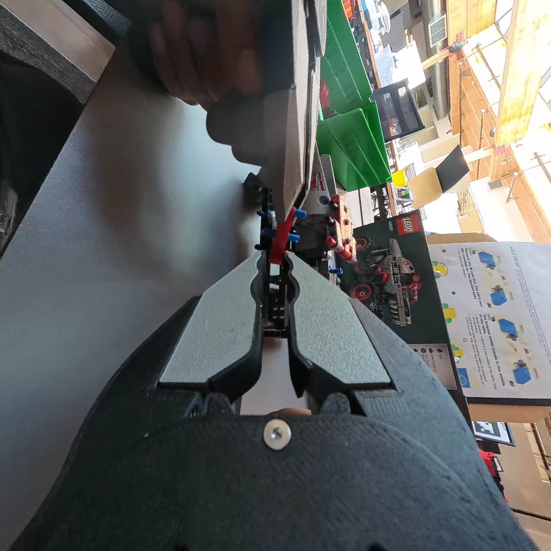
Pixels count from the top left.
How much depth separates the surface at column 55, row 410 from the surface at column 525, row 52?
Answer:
Roughly 416.4 cm farther from the camera.
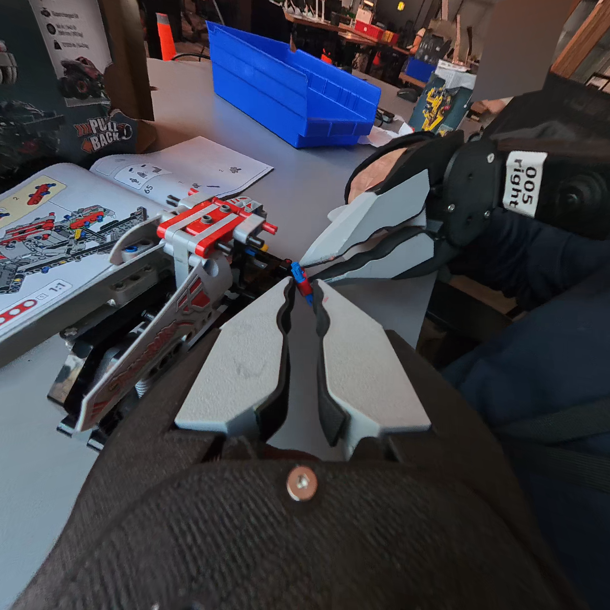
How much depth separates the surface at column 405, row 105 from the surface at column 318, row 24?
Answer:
Roughly 143.2 cm farther from the camera.
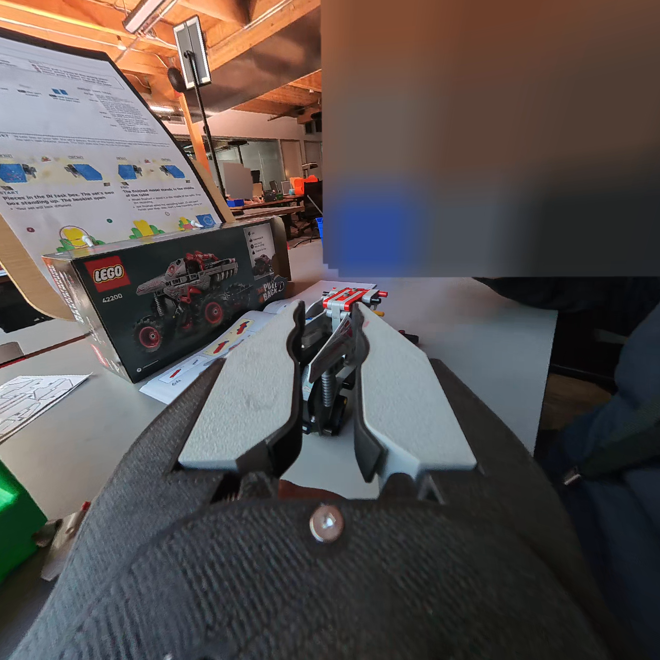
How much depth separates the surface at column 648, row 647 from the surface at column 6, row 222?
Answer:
Roughly 18.7 cm farther from the camera.
